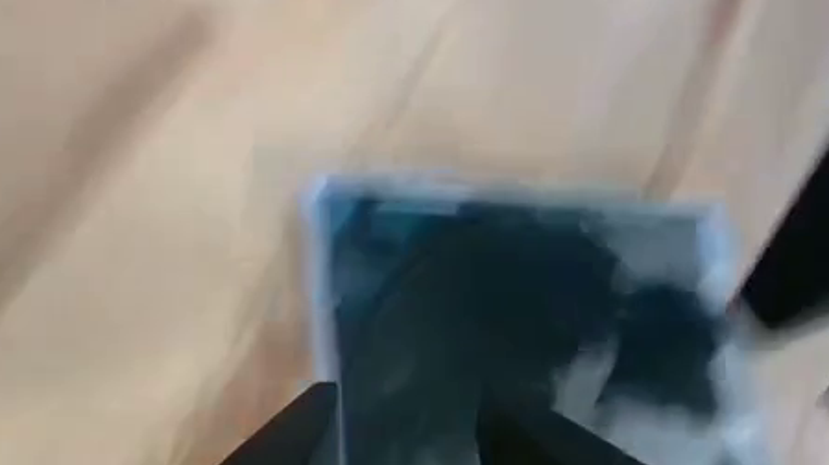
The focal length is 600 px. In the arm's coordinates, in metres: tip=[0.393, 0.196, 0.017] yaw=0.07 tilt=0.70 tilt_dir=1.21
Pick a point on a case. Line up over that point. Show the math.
Case: pixel (527, 318)
Spot straight below the gripper: (365, 412)
Offset right in the picture ≈ 0.044 m
Offset up in the picture ≈ 0.025 m
Picture right, in the arm's axes = (cos(yaw), sin(yaw)) = (cos(0.07), sin(0.07)) = (0.998, 0.070)
Picture up, in the arm's axes = (-sin(yaw), cos(yaw)) = (-0.070, 0.998)
Move = offset right * picture right + offset up * picture up = 0.044 * (0.998, 0.070) + 0.025 * (-0.070, 0.998) = (0.042, 0.028) m
Goal = tip + move = (0.393, 0.196) + (0.042, 0.028) = (0.435, 0.224) m
Length of the move = sqrt(0.042^2 + 0.028^2) = 0.050 m
Lined up before moving (within 0.02 m)? 0.050 >= 0.02, so no
